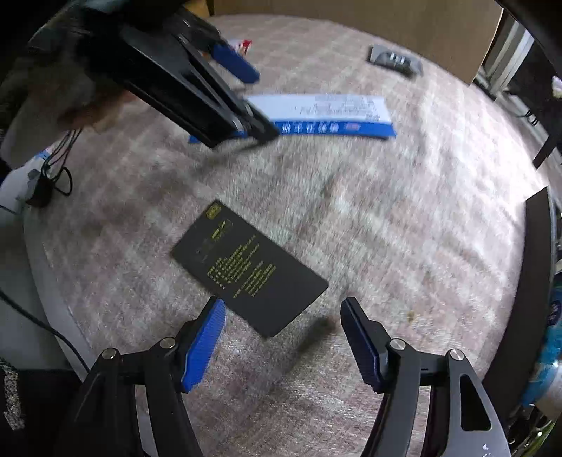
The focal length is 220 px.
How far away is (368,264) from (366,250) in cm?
1.0

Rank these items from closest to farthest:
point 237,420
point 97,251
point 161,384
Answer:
point 161,384
point 237,420
point 97,251

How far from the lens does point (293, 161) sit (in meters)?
0.17

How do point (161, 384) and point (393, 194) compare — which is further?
point (393, 194)

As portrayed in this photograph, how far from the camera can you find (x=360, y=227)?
0.484ft

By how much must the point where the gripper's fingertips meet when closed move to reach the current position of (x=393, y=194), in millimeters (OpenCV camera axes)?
(88, -72, 24)

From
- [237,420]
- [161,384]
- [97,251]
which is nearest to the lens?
[161,384]

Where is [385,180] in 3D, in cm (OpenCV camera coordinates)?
(8.5, -4.8, 15.7)

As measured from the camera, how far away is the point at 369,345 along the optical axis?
0.07 m

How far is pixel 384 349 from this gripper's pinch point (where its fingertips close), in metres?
0.07

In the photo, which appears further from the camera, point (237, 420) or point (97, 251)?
point (97, 251)

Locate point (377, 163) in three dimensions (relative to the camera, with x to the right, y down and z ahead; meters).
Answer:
(0.081, -0.064, 0.161)

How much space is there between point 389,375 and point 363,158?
0.16 metres

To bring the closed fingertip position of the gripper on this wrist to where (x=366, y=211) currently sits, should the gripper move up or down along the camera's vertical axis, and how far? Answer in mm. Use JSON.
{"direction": "up", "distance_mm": 57}

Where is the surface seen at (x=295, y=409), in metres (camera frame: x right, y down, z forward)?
(0.011, 0.120, 0.118)

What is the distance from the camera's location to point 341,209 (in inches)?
6.00

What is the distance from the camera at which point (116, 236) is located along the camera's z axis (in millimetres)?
169

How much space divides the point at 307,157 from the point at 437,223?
4.71 inches

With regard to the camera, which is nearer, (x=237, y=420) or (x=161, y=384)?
(x=161, y=384)

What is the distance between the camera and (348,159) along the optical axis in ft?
0.54

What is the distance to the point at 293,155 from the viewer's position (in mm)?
168

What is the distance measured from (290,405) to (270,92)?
281 millimetres

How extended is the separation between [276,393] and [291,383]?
13 mm

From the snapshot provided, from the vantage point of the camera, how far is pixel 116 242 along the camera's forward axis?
16.8 cm

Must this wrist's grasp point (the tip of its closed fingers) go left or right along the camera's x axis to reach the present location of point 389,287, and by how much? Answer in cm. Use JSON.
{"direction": "right", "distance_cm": 7.4}

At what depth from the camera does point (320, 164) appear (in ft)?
0.54
